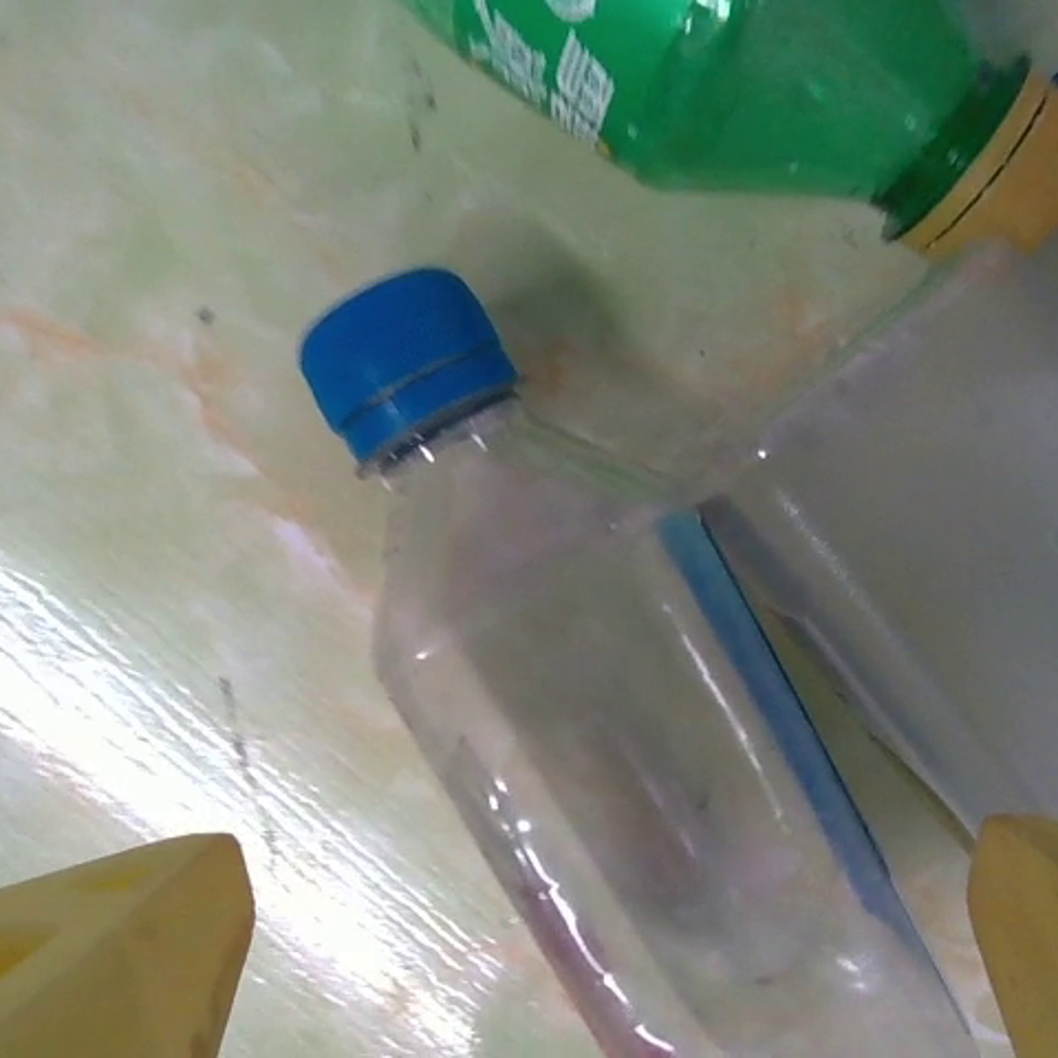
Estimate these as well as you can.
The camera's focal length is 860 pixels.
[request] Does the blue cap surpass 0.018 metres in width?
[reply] Yep.
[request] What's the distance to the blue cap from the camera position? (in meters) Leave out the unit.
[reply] 0.125
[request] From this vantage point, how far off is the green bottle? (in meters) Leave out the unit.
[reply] 0.115
